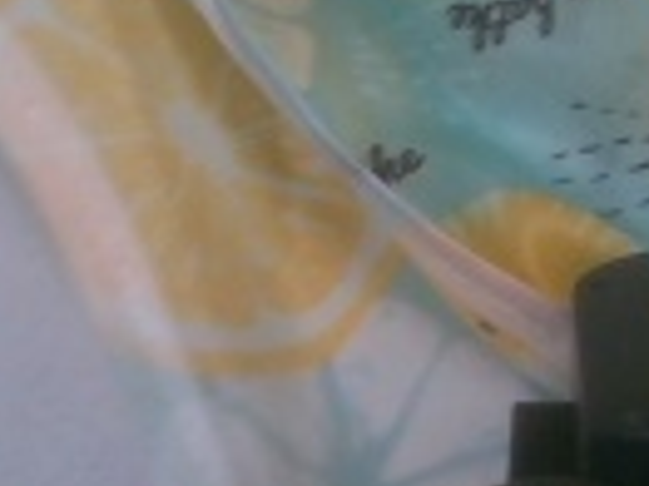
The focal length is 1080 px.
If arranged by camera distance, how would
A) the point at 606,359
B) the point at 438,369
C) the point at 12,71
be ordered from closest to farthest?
the point at 606,359 → the point at 438,369 → the point at 12,71

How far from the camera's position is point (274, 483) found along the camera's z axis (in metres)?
0.116

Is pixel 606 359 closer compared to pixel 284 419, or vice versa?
pixel 606 359

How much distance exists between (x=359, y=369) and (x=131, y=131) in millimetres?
40

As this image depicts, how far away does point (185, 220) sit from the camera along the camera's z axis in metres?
0.129

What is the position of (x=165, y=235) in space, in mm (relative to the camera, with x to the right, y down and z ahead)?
(-17, -1, 129)

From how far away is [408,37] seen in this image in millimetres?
129

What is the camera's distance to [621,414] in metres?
0.078

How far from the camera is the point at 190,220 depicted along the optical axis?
0.422ft

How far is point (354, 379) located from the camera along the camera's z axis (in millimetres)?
118

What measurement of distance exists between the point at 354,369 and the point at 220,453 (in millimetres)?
16

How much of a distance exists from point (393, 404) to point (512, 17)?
47mm

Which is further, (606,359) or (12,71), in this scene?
(12,71)

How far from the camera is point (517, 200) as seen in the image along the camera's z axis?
0.390 feet

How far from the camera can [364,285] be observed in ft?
0.400

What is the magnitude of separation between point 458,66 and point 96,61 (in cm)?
4.4

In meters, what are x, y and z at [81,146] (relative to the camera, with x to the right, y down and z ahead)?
(-0.027, -0.011, 0.135)

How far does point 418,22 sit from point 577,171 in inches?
1.08

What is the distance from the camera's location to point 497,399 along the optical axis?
9.3 centimetres

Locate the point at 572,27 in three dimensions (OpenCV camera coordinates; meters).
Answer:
(0.028, -0.025, 0.122)

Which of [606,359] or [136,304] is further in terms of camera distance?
[136,304]

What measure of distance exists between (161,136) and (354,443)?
0.044 m

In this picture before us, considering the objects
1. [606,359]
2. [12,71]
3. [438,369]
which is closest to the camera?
[606,359]
